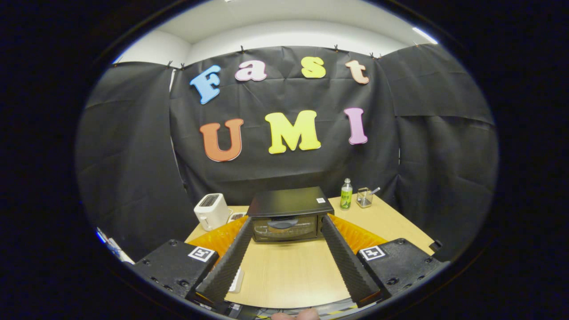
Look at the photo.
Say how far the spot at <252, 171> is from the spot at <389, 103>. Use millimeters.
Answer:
1315 millimeters
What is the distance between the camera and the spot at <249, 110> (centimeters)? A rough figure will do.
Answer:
92 centimeters
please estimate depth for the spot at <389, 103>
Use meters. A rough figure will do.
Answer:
0.91 meters
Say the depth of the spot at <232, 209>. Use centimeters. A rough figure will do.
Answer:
84 centimeters
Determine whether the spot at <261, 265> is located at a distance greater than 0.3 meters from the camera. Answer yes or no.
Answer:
yes
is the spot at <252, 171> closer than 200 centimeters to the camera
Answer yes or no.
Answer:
yes
